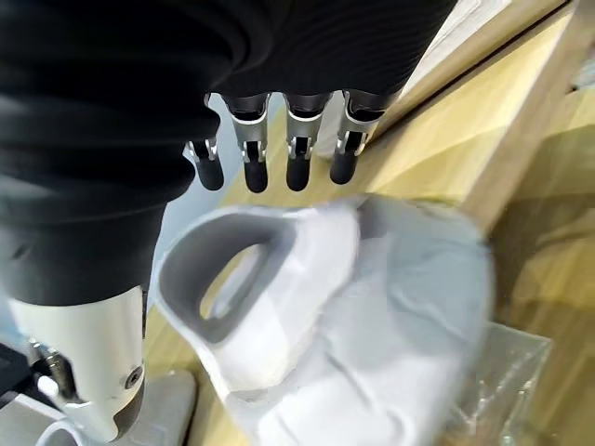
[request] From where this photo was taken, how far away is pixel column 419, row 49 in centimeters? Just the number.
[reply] 6.9
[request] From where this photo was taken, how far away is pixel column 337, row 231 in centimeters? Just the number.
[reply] 11.6
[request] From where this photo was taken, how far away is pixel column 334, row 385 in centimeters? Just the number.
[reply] 9.2
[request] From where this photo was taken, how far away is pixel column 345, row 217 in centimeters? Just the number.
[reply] 11.6
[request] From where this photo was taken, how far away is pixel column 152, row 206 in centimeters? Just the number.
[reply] 6.2
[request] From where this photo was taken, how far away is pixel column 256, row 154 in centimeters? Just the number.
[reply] 14.7
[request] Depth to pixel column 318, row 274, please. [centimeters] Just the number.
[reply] 11.5
